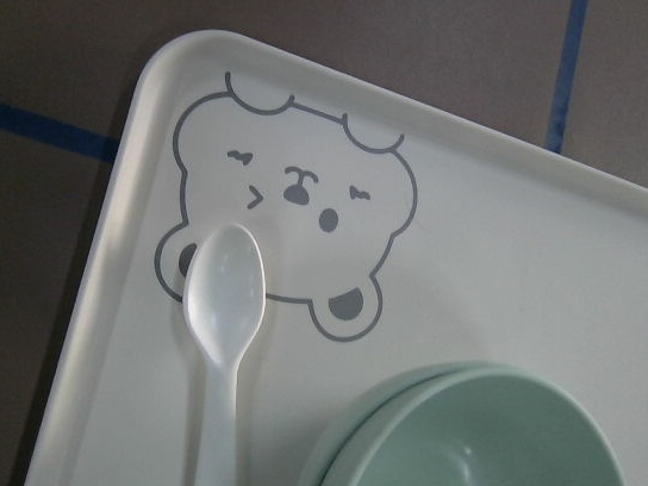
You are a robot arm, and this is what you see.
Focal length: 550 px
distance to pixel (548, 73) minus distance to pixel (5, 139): 9 centimeters
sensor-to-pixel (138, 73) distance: 24 centimeters
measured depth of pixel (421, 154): 27 centimeters
